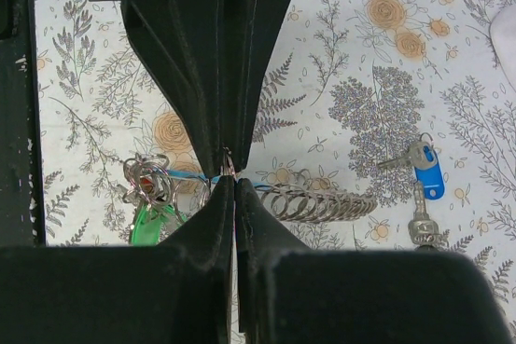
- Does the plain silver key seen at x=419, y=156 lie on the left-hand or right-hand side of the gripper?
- Right
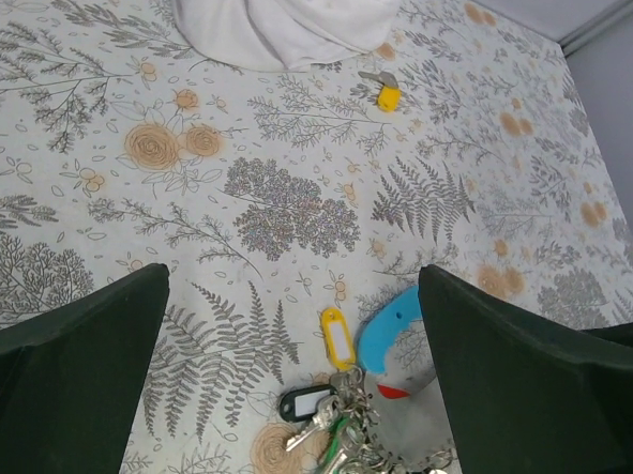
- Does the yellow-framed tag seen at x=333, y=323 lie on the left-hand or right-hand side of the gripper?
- Right
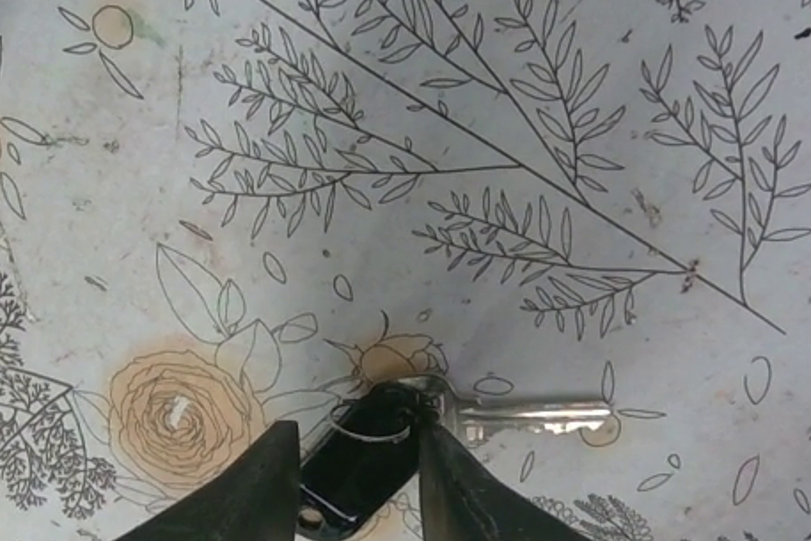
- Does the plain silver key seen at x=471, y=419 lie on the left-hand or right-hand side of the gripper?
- Right
